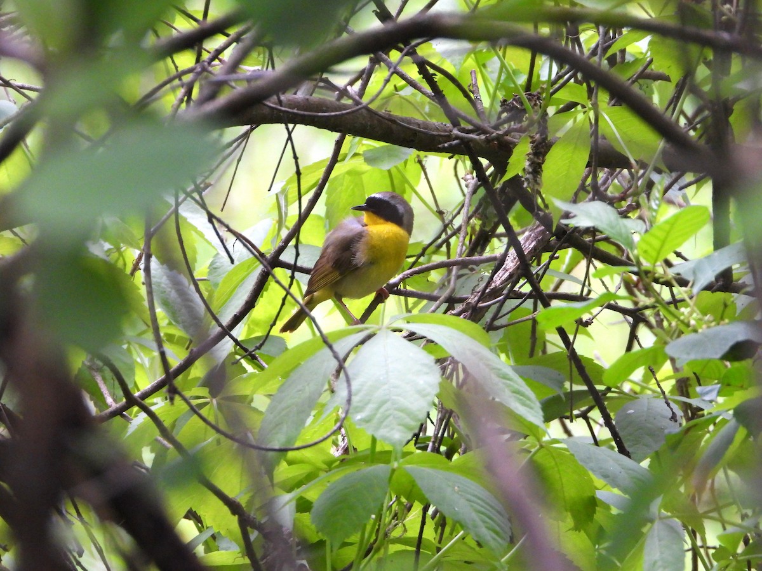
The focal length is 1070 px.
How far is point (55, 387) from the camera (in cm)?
45.3
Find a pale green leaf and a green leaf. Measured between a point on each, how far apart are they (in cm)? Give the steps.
Pale green leaf: at (485, 370), depth ≈ 63.1 cm
Green leaf: at (111, 176), depth ≈ 42.3 cm
Difference in the image plane ≈ 19.2 cm
Depth difference = 63.1 - 42.3 = 20.8 cm
Distance = √(difference in the image plane² + depth difference²) = √(19.2² + 20.8²) = 28.3 cm
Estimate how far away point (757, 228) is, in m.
0.47
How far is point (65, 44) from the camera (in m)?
0.44
